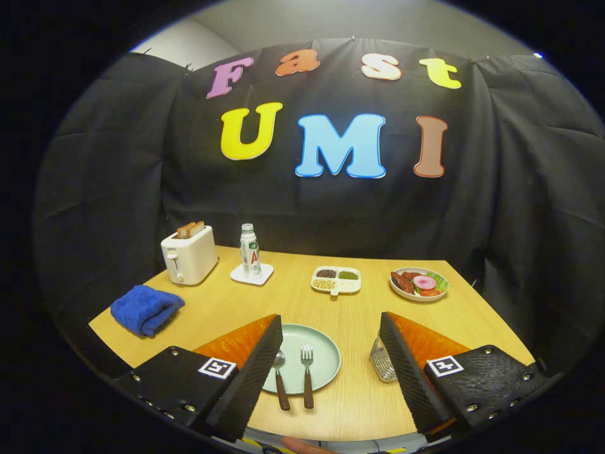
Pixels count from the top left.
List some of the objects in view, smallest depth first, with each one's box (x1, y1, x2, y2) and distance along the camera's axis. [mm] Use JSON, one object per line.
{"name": "metal grater", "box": [370, 337, 397, 383], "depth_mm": 305}
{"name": "light green plate", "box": [263, 323, 341, 395], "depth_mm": 325}
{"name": "fork", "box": [301, 344, 314, 409], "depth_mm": 364}
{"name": "white toaster", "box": [161, 225, 219, 285], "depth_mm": 542}
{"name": "plate of food", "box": [389, 267, 450, 302], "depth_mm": 622}
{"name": "white bottle", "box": [240, 223, 262, 279], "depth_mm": 624}
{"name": "white divided food tray", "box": [310, 266, 361, 296], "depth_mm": 630}
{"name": "colorful letter", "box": [295, 114, 386, 178], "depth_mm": 751}
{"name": "colorful letter", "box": [413, 116, 448, 178], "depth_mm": 752}
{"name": "colorful letter", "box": [221, 102, 282, 160], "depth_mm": 808}

